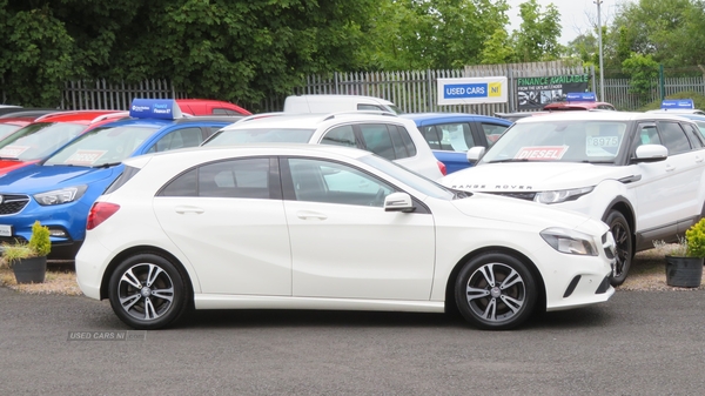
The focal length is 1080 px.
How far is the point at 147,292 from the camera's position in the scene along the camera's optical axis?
8.62 meters

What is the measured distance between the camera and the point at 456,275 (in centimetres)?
838

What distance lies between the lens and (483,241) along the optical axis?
8250 millimetres

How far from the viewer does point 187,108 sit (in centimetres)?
2122

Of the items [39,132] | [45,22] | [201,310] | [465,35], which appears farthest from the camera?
[465,35]

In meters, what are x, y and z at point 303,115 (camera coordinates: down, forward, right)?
(-0.96, 12.63, -0.57)

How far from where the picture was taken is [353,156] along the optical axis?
874cm

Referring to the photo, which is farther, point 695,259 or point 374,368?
point 695,259

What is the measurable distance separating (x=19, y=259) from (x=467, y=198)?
498 centimetres

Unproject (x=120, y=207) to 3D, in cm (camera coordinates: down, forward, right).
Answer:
(8, 873, -188)

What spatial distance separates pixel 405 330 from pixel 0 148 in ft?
28.0

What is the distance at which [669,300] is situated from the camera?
9.77 m

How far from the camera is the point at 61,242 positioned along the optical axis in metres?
11.7

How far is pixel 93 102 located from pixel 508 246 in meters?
20.4

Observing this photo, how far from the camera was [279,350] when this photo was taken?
775cm

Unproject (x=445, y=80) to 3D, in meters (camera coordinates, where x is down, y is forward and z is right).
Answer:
(-3.31, 30.38, 2.63)

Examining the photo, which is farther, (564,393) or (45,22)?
(45,22)

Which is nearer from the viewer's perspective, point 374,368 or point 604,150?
point 374,368

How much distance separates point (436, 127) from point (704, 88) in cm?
2847

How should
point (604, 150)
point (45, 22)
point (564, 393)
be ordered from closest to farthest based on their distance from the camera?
1. point (564, 393)
2. point (604, 150)
3. point (45, 22)

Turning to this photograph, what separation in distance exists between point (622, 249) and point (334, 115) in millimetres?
3612

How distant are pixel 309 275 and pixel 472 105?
23870 mm

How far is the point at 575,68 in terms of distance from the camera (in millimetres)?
32594
